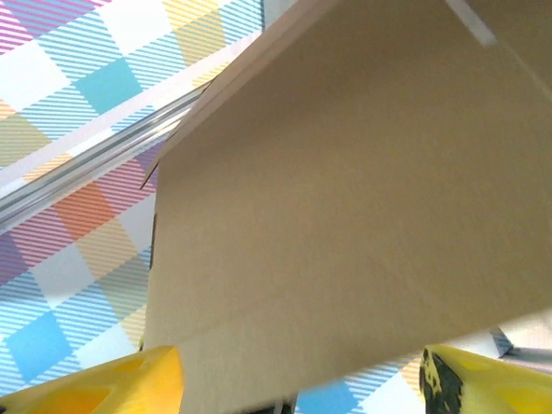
| lateral and vertical end effector move to the brown corrugated cardboard box at (427, 212) | 1.6 inches to the right / 1.0 inches up |
| forward gripper travel left to the brown corrugated cardboard box at (427, 212) | 1.5 inches |
